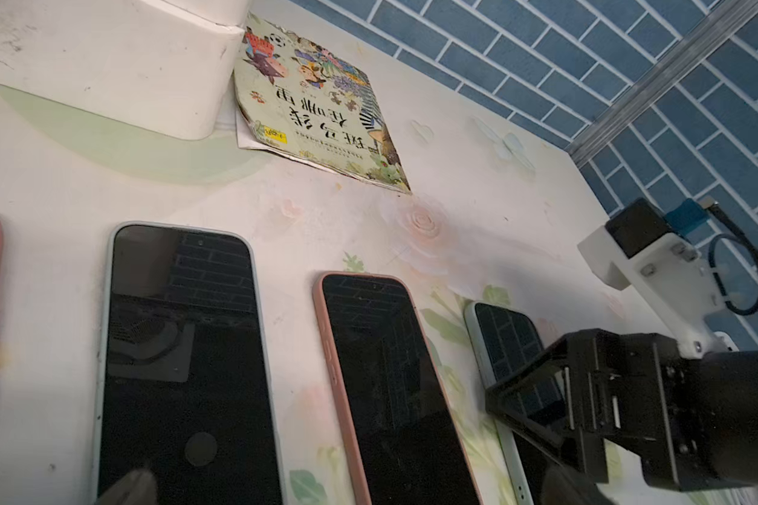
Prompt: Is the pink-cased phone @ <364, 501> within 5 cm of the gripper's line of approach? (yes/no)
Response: no

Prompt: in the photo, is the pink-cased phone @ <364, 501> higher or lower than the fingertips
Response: lower

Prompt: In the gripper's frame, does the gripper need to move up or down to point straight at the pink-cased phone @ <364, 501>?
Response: down

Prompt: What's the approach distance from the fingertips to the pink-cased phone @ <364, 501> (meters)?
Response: 0.058 m

